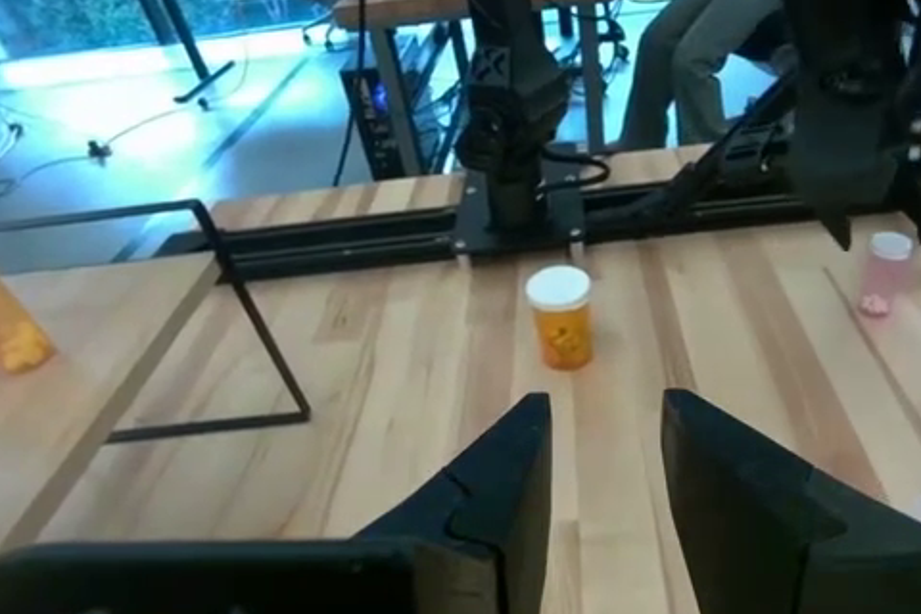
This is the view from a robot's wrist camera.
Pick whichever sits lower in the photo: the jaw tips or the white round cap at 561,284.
The jaw tips.
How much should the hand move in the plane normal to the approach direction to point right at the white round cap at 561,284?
0.2 cm to the left and 7.8 cm down.
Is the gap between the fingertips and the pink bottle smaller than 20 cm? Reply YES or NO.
NO.
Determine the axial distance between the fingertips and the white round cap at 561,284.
32.6 cm.
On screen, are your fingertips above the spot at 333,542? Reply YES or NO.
YES.
